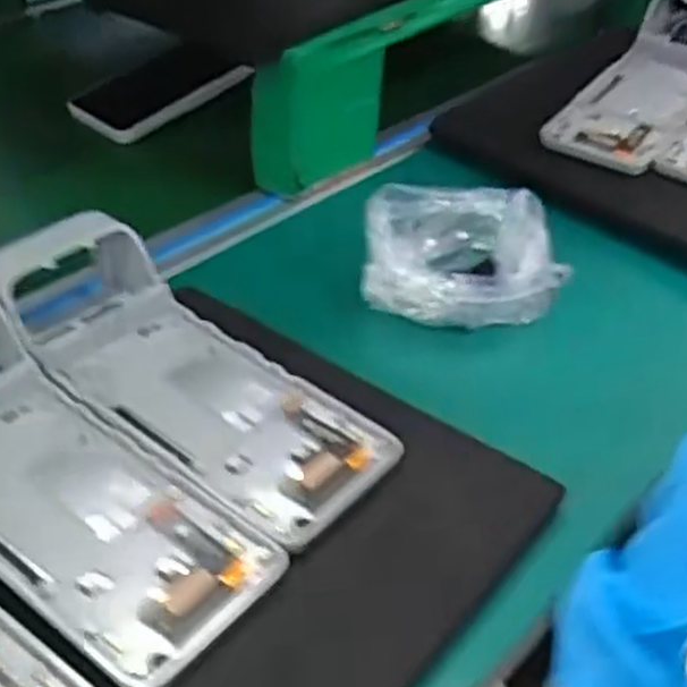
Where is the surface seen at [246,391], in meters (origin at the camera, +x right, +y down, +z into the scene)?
(-0.048, 0.024, 0.440)

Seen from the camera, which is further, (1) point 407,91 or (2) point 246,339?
(1) point 407,91

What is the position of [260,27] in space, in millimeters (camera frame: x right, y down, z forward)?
(-63, -240, 684)

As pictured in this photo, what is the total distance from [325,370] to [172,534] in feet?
0.422

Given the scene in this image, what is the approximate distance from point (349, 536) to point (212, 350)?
5.36 inches

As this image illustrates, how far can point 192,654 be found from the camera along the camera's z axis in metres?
0.324

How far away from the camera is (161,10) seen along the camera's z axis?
64.1cm

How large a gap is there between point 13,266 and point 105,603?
187mm

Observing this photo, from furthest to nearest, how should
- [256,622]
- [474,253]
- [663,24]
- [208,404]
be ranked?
[663,24] > [474,253] > [208,404] > [256,622]

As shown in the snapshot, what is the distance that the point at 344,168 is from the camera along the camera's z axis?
0.647 meters

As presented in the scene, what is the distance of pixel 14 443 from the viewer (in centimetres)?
40.5

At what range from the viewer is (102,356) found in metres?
0.453

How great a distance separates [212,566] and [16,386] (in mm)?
142

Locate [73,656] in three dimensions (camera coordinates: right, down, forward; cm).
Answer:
(-9.7, 11.3, 32.0)

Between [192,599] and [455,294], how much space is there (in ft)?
0.769

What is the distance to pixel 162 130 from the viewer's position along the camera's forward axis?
741 mm

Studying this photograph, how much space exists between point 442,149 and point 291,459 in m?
0.373

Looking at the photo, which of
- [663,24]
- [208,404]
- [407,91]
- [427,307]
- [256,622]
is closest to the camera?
[256,622]

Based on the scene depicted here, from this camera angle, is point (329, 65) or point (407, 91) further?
point (407, 91)

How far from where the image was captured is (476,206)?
22.23 inches

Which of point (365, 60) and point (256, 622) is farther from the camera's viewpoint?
point (365, 60)

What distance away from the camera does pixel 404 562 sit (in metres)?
0.373

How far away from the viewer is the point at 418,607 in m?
0.359
